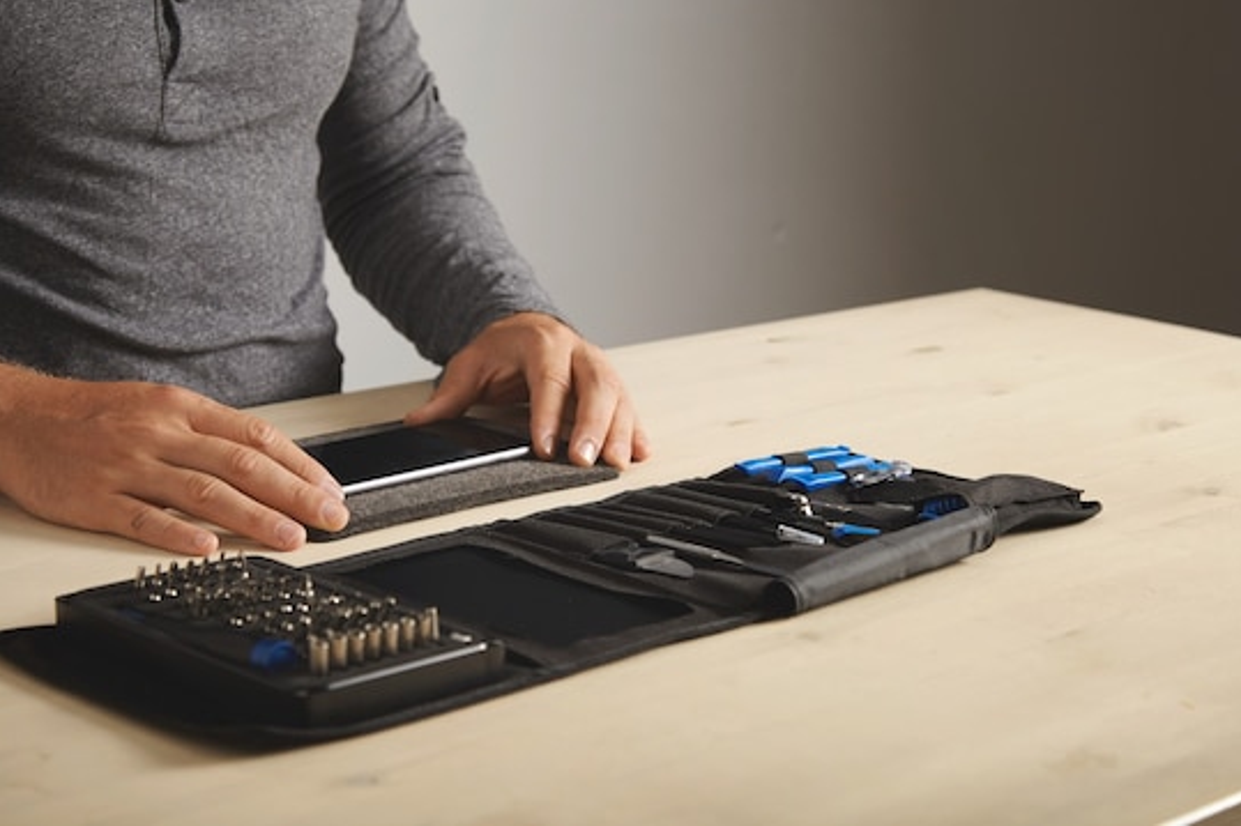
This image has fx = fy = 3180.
<question>Order the portable tool kit near (514,594) and the smartphone near (410,452) by distance to the camera: which is closest?</question>
<answer>The portable tool kit</answer>
<question>which one is more distant the point at (731,539) or the point at (247,123)</question>
<answer>The point at (247,123)</answer>
<question>Is the bit holder block near (282,638) less than 2.9 feet from the camera? Write 1 for yes and 0 for no.</question>
<answer>0</answer>
<question>In this picture, how far from the camera is the point at (539,640) in feet? Roughly is fine.</question>
<answer>4 feet</answer>
